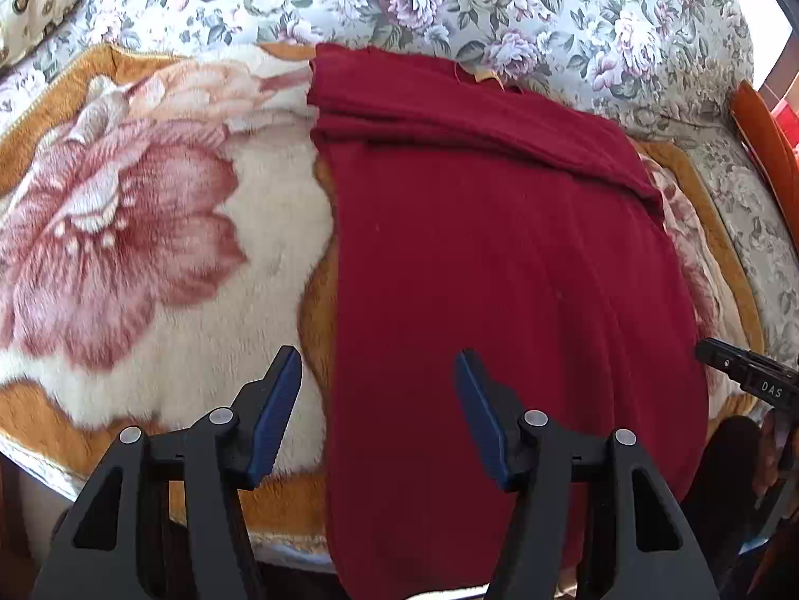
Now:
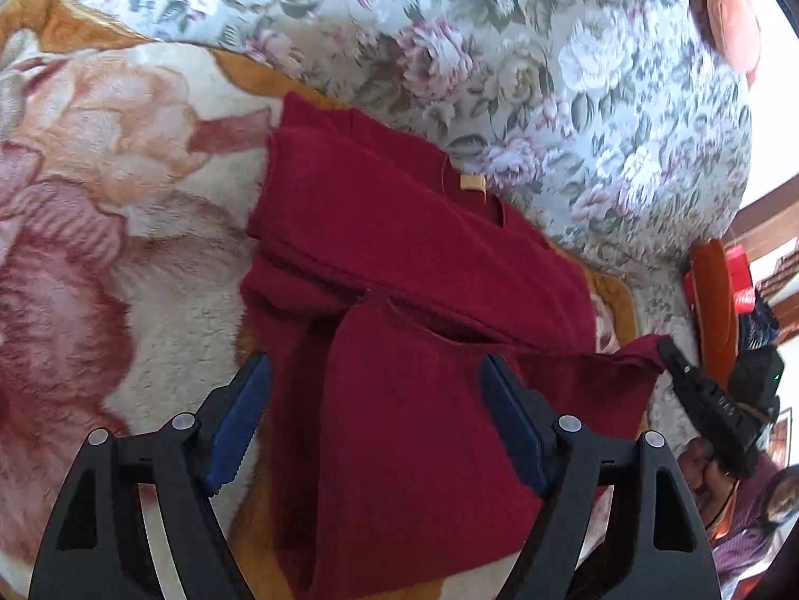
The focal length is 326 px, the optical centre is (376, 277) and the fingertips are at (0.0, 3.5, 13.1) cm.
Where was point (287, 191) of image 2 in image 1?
[326, 78]
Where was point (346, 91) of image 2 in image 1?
[363, 43]
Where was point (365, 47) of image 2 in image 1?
[361, 8]
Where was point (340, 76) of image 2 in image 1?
[354, 34]
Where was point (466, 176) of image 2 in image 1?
[478, 73]
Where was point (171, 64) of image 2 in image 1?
[230, 57]
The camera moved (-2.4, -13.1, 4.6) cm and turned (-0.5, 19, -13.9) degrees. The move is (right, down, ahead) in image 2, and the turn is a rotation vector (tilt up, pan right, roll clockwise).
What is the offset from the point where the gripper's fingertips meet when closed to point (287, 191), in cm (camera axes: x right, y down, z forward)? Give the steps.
Same point in image 1: (326, 78)
Lens distortion: too large to triangulate
Estimated depth ≈ 15.8 cm
Right of the camera ≈ -4.6 cm
Down from the camera ≈ -4.4 cm
From the fingertips = (right, down, depth) - fingertips = (-4.6, -4.4, 15.8) - (0.0, 3.5, 13.1) = (-4.6, -7.9, 2.7) cm
Is that point where the fingertips would close? no
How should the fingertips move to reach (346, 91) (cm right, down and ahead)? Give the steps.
Same point in image 1: (363, 43)
Lens distortion: too large to triangulate
Estimated depth ≈ 27.3 cm
Right of the camera ≈ -2.8 cm
Down from the camera ≈ -17.7 cm
From the fingertips = (right, down, depth) - fingertips = (-2.8, -17.7, 27.3) - (0.0, 3.5, 13.1) = (-2.8, -21.2, 14.2) cm
Is that point where the fingertips would close? no
